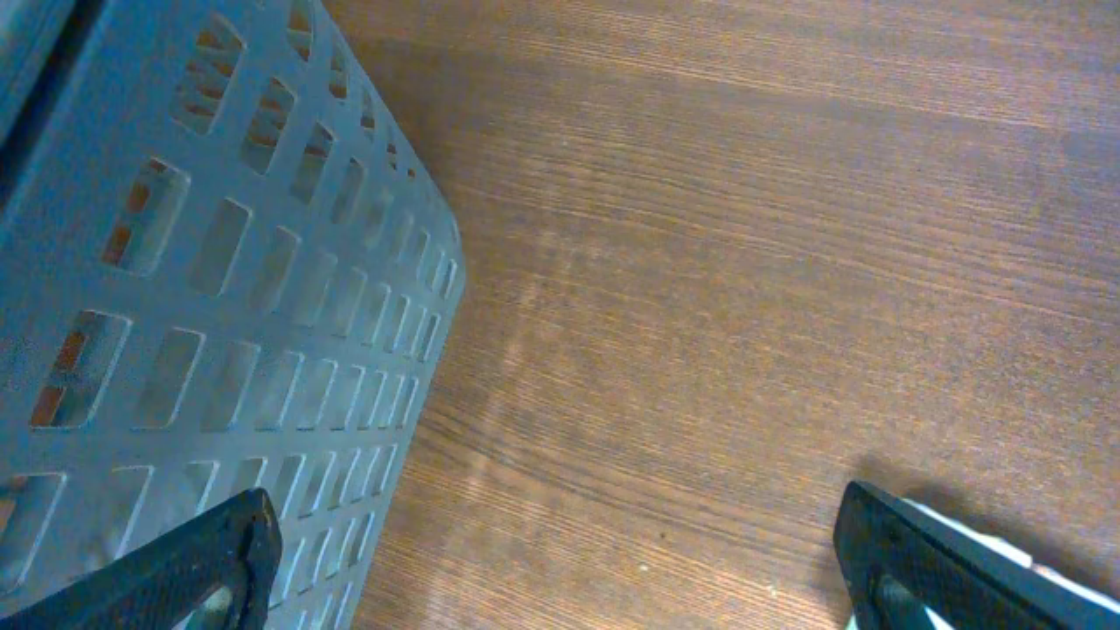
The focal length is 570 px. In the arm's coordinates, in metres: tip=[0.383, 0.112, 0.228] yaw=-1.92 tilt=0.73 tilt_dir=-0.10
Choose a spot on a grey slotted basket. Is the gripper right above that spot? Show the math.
Grey slotted basket: pixel (231, 254)
Spot straight below the gripper: (653, 478)
Error right in the image ≈ -0.100 m
Error up in the image ≈ 0.065 m
Image right, in the arm's axes = (cos(yaw), sin(yaw)) = (cos(-1.92), sin(-1.92)) = (-0.342, -0.940)
Image up, in the arm's axes = (-sin(yaw), cos(yaw)) = (0.940, -0.342)
Move = error right × image right + error up × image up = -0.100 × (-0.342, -0.940) + 0.065 × (0.940, -0.342) = (0.095, 0.072) m
Goal = tip + move = (0.383, 0.112) + (0.095, 0.072) = (0.478, 0.184) m
Length of the move = √(0.095² + 0.072²) = 0.119 m
Lined up (within 0.02 m)? 0.119 ≥ 0.02, so no
